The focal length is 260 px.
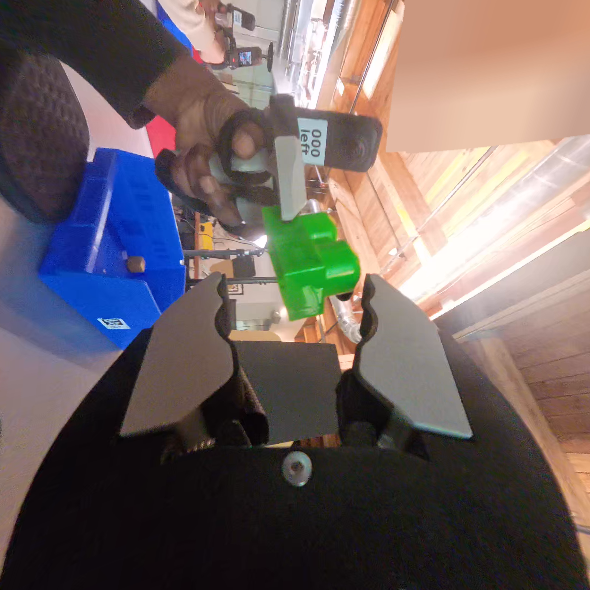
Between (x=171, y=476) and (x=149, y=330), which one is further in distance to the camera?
(x=149, y=330)

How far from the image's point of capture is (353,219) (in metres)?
4.689

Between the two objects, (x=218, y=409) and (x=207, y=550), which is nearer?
(x=207, y=550)

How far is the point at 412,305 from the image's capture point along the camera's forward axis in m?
0.102

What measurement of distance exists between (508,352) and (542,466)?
3.072 meters

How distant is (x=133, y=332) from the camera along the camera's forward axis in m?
0.415

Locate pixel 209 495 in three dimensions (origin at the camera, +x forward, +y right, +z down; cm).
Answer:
(4.7, -1.5, 3.6)

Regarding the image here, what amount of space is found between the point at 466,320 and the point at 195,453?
2666 mm

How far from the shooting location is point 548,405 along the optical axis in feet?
7.000

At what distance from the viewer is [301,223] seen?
13.4 centimetres

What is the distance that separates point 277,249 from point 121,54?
0.657ft

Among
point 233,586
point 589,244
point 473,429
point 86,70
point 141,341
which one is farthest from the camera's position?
point 589,244

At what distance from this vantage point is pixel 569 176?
133.9 cm

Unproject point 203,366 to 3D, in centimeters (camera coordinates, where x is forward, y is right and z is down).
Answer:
(7.6, -2.7, 2.0)

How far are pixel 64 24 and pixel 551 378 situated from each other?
306.2 centimetres

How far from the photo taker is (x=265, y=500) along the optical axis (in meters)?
0.046

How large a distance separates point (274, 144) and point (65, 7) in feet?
0.566

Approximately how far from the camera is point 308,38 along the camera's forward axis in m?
4.744

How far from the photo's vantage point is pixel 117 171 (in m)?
0.369

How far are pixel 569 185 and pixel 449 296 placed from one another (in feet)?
4.228

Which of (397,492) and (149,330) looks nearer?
(397,492)

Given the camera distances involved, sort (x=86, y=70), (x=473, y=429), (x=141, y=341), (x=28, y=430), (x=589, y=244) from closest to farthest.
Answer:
(x=473, y=429)
(x=141, y=341)
(x=86, y=70)
(x=28, y=430)
(x=589, y=244)

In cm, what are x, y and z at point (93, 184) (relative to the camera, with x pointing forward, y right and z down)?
(31.5, -24.8, -13.7)
